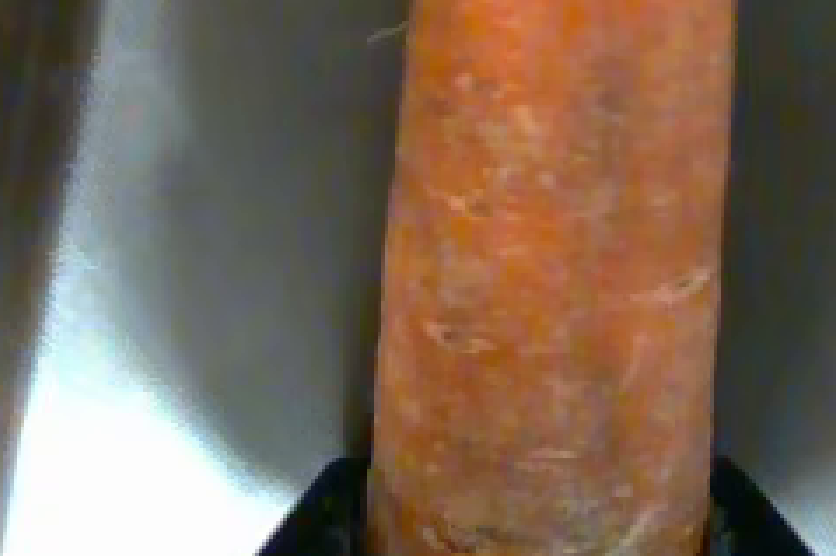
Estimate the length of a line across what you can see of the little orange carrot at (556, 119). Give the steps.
Real size ~ 2.3 cm
Opposite edges: (401, 111), (730, 128)
Size in the image = sqrt((730 - 401)**2 + (128 - 111)**2) = 329 px
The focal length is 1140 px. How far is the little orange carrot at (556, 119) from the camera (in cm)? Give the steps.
Distance = focal length * real size / size in the image = 1140 * 2.3 / 329 = 8.0 cm
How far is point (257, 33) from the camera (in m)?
0.083
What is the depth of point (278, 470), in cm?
9.4
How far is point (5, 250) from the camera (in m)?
0.086
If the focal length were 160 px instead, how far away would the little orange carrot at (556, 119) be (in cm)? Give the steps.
Distance = focal length * real size / size in the image = 160 * 2.3 / 329 = 1.1 cm
